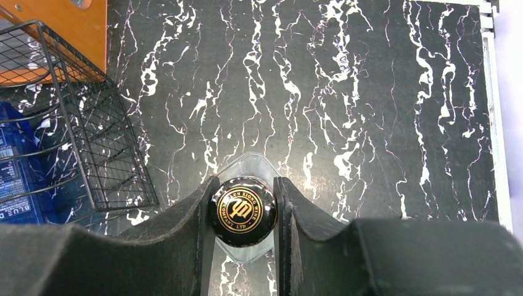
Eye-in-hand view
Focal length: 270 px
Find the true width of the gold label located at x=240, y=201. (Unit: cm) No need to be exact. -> About 2 cm.
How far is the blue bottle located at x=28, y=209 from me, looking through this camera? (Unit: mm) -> I'd estimate 301 mm.
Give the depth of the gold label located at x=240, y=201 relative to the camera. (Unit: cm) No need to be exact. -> Looks like 12 cm.
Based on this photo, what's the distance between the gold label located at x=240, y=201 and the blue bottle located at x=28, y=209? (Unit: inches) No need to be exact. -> 13 in or so.
